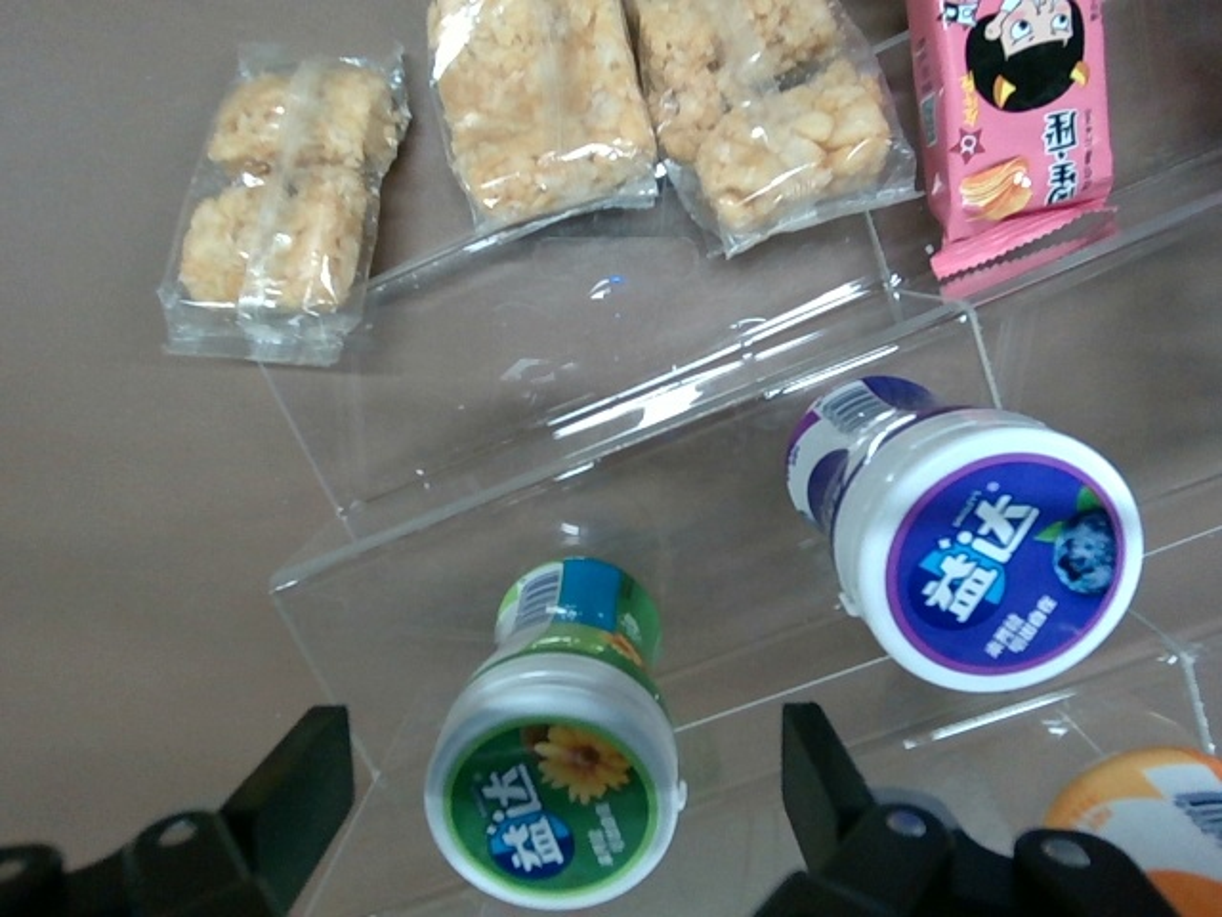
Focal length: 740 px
The real width of the blue lid at (988, 549) is roughly 5.6 cm.
Seen from the camera, the green gum at (556, 780) lies at a depth of 15.3 cm.
The blue lid at (988, 549) has a depth from the camera of 13.8 cm.
Measured from the camera, the orange lid at (1142, 803) is 15.7 cm away.
